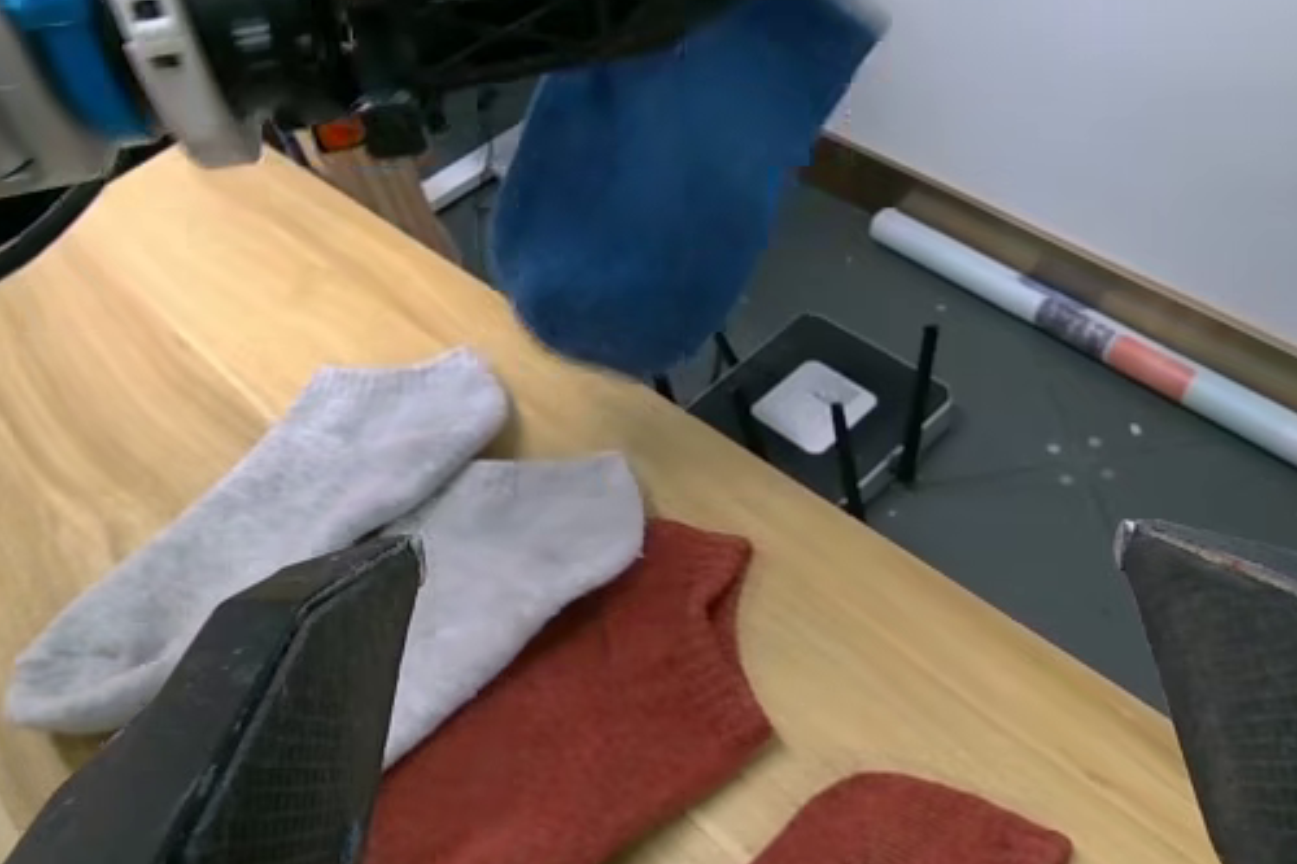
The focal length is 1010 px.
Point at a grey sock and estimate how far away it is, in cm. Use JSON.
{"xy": [369, 442], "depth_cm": 37.1}
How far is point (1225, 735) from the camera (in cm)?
8.4
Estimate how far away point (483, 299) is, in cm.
42.9
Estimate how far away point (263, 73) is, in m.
0.190
